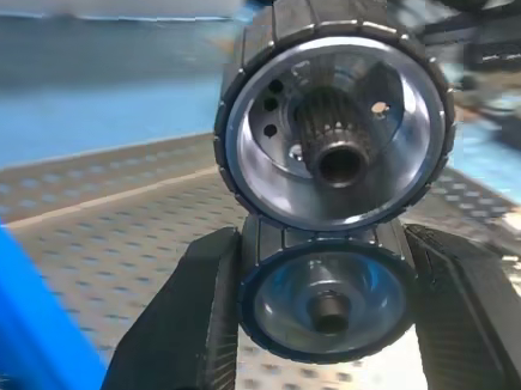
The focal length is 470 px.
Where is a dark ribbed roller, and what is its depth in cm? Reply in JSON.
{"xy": [337, 150], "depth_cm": 7.8}
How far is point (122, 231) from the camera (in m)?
0.313
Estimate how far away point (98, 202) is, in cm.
33.2
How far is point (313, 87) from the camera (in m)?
0.085
